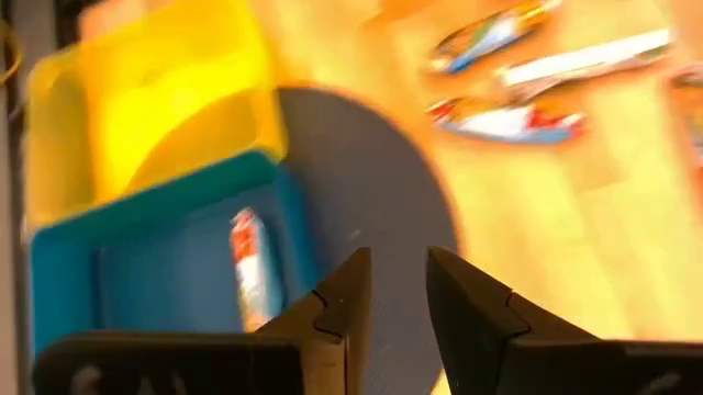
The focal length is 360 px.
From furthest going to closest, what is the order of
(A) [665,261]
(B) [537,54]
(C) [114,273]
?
(C) [114,273], (B) [537,54], (A) [665,261]

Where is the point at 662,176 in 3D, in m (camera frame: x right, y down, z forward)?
(0.253, -0.021, 0.289)

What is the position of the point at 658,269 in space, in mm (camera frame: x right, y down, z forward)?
(237, 53, 275)

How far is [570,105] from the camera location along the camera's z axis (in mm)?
317

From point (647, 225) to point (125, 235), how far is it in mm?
493

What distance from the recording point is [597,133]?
12.08 inches

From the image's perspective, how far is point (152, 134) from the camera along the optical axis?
406 mm

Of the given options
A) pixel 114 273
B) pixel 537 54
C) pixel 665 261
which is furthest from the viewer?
pixel 114 273

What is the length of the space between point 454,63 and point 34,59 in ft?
1.739

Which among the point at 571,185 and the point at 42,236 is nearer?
the point at 571,185

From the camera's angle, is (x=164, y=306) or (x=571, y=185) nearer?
(x=571, y=185)

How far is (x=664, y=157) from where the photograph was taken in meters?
0.292

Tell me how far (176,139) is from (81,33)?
23.4cm

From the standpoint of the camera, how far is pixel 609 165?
0.981ft

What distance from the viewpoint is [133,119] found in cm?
41.7

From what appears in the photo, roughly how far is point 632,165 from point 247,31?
384mm

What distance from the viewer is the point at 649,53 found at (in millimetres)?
292

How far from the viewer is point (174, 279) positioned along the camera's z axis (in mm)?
359

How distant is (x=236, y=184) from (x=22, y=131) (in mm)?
311

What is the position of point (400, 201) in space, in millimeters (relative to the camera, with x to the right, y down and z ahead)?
(42, 0, 329)

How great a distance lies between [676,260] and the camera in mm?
274

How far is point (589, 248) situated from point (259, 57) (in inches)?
14.26

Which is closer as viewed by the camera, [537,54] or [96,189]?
[537,54]
